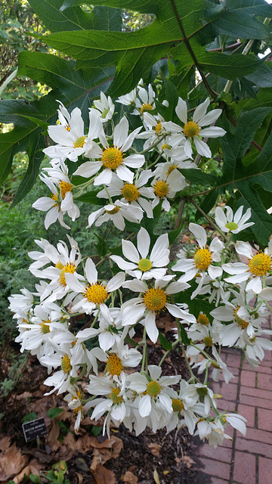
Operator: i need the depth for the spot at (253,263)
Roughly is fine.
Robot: 48 centimeters from the camera.
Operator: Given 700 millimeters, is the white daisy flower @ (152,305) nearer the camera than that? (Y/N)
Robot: Y.
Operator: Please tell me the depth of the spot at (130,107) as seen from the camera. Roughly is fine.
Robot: I'd say 62 centimeters.
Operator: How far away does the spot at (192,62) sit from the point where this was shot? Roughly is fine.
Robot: Estimated at 52 centimeters.
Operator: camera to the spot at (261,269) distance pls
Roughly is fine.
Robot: The camera is 48 centimeters from the spot at (261,269).
